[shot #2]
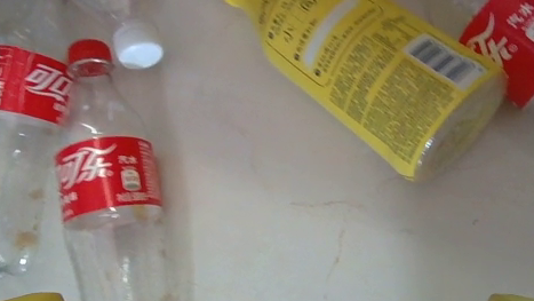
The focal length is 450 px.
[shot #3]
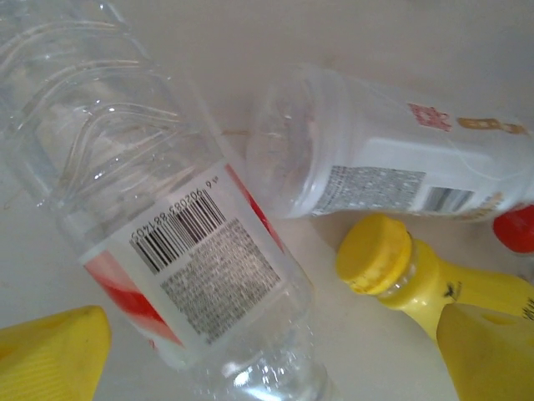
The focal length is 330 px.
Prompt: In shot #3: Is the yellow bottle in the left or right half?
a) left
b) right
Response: b

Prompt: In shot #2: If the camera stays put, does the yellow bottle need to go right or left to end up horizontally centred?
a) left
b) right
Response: a

